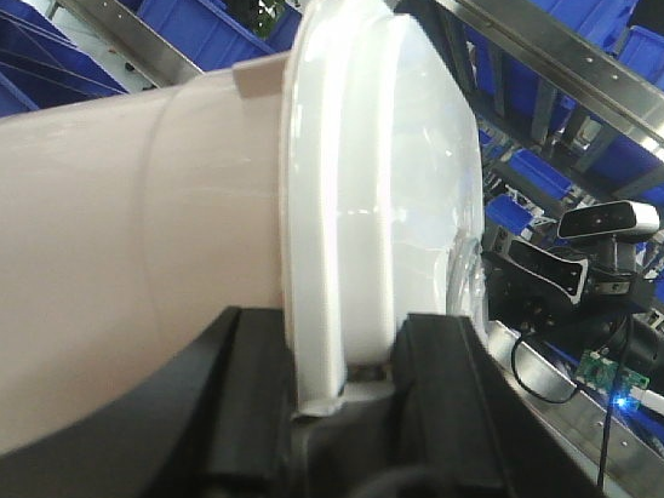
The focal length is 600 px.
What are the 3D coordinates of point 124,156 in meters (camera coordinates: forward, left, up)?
(0.134, 0.046, 0.021)

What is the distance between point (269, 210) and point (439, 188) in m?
0.05

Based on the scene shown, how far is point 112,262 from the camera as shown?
0.13 metres

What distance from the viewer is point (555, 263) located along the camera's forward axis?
0.44 meters

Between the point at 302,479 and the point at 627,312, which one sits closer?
the point at 302,479

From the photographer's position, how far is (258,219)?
112 mm

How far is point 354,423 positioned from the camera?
0.10m

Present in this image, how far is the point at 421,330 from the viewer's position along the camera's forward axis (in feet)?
0.34

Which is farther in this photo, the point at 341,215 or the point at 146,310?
the point at 146,310

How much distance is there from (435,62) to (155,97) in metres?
0.07

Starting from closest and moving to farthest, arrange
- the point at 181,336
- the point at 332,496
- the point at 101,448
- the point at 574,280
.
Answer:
the point at 101,448
the point at 332,496
the point at 181,336
the point at 574,280

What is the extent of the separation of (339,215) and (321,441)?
1.51 inches

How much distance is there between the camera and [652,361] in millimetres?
541

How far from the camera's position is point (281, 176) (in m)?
0.10

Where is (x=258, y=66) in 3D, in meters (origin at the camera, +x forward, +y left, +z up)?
(0.124, 0.015, 0.038)

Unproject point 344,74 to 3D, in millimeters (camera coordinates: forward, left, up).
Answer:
(108, -2, 32)

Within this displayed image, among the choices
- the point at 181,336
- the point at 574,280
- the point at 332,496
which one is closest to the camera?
the point at 332,496

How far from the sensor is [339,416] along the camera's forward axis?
10.3 centimetres

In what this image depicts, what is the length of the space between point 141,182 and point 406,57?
0.208 feet

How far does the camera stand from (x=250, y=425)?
3.28 inches

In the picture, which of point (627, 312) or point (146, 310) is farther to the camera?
point (627, 312)

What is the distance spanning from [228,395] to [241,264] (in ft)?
0.10

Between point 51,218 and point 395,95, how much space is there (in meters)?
0.08
